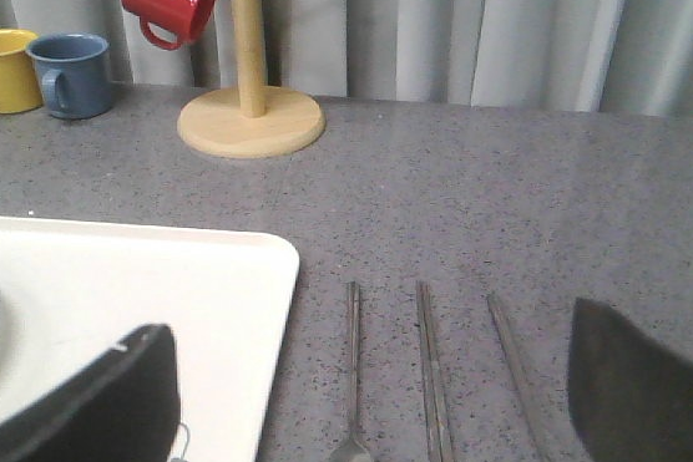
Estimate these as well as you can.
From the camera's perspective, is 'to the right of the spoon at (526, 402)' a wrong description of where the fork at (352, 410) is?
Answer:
yes
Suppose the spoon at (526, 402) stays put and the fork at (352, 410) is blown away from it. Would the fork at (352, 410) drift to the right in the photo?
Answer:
no
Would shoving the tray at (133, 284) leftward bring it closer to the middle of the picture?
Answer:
no
